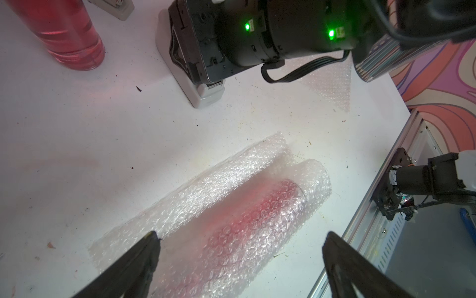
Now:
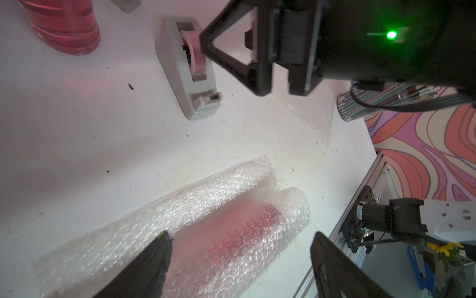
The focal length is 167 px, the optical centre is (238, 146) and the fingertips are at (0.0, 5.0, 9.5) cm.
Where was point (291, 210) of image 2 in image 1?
[309, 181]
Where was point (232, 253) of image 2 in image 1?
[252, 226]
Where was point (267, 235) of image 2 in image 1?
[285, 207]
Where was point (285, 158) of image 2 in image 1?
[300, 132]
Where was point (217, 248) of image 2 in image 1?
[237, 223]
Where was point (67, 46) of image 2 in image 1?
[79, 64]
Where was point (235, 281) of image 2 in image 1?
[258, 251]
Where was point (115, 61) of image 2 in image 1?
[121, 68]
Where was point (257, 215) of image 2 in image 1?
[274, 190]
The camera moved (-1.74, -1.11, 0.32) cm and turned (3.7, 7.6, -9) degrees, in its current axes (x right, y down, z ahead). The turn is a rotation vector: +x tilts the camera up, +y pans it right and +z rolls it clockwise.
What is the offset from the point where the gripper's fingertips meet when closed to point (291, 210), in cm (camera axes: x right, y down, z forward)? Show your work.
Same point in image 1: (309, 181)
Lens distortion: small
Corrected for the turn = (309, 181) rotated by (-3.7, -7.6, 9) degrees = (278, 199)
Parallax in x = 278 - 291 = -13 px
Pixels from centre = 278 - 238 = 40 px
Depth = (focal length * move right - pixels from centre * move ahead) / parallax = (167 * (-1.74) - 40 * 0.32) / (-13) = (-290.58 - 12.8) / (-13) = -303.38 / (-13) = 23.3 cm
Right of the camera ≈ 7.5 cm
Down from the camera ≈ 8.4 cm
From the fingertips = (right, down, depth) - fingertips = (7.5, 8.4, 23.3) - (0.0, 5.0, 9.5) = (7.5, 3.4, 13.8) cm
Is that point where the fingertips would close? no
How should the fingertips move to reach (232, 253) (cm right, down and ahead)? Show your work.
Same point in image 1: (252, 226)
Lens distortion: small
Corrected for the turn = (252, 226) rotated by (-3.7, -7.6, 9) degrees = (216, 239)
Parallax in x = 216 - 232 = -16 px
Pixels from centre = 216 - 238 = -22 px
Depth = (focal length * move right - pixels from centre * move ahead) / parallax = (167 * (-1.74) - (-22) * 0.32) / (-16) = (-290.58 - (-7.04)) / (-16) = -283.54 / (-16) = 17.7 cm
Right of the camera ≈ -0.6 cm
Down from the camera ≈ 10.6 cm
From the fingertips = (right, down, depth) - fingertips = (-0.6, 10.6, 17.7) - (0.0, 5.0, 9.5) = (-0.6, 5.6, 8.2) cm
Is that point where the fingertips would close? no
